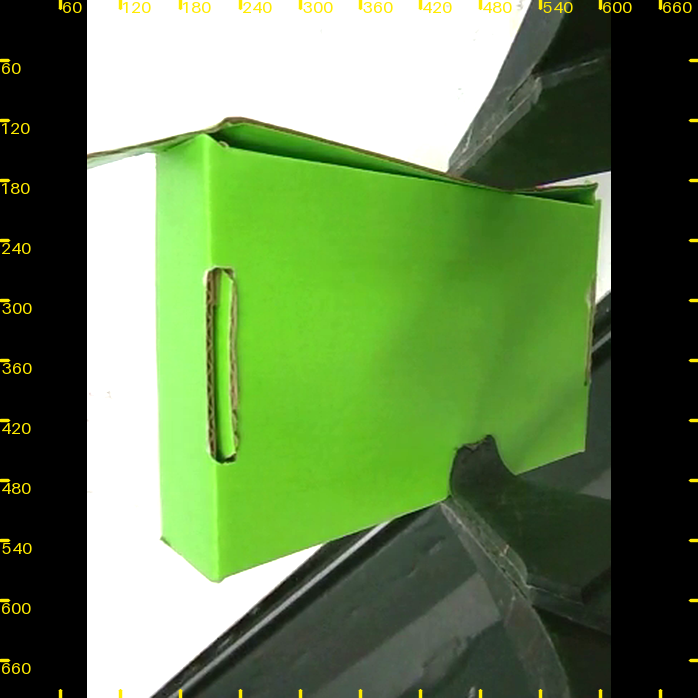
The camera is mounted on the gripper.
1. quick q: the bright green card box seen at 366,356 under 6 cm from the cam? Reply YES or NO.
NO
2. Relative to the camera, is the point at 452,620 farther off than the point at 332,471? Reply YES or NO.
YES
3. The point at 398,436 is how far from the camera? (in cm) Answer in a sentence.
From the viewpoint of this photo, the point at 398,436 is 12.6 cm away.
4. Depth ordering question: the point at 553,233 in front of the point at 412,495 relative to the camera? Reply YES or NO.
NO
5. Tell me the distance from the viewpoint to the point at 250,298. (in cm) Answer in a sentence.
The point at 250,298 is at a depth of 10.0 cm.
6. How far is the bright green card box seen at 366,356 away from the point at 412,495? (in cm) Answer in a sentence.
The estimated distance from the point at 412,495 to the bright green card box seen at 366,356 is 3.7 cm.
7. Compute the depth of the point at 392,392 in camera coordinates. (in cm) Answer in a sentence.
The distance between the camera and the point at 392,392 comes out to 12.4 cm.
